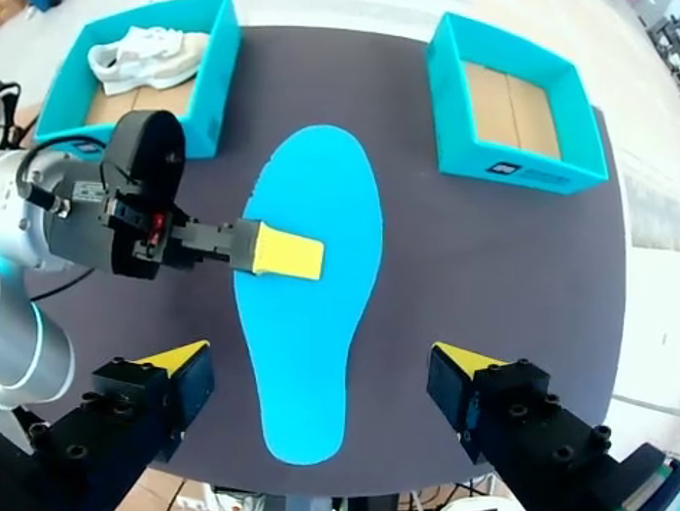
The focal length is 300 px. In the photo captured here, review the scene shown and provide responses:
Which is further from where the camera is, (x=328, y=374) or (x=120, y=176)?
(x=328, y=374)

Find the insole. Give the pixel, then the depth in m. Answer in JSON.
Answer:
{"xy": [308, 287], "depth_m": 0.173}

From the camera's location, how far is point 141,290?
1.504 feet

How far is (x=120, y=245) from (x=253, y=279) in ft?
0.263

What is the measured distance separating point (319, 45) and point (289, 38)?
6.8 cm

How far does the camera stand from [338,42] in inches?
20.72

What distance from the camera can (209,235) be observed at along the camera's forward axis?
14.6 cm

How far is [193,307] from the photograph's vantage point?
0.469 m

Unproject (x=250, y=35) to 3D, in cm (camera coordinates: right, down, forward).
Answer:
(-18.7, -47.3, 50.6)

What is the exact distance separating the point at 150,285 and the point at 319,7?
1.802 m

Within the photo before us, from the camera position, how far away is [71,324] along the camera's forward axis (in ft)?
1.417

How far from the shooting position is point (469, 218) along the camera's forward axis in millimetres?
531

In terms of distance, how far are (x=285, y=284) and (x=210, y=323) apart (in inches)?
14.44

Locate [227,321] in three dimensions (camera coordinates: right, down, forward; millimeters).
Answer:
(-185, 112, 474)

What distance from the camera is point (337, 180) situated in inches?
7.34

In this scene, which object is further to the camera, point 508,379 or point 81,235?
point 81,235

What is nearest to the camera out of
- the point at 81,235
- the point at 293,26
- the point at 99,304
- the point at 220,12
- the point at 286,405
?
the point at 81,235

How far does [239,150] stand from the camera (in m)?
0.492
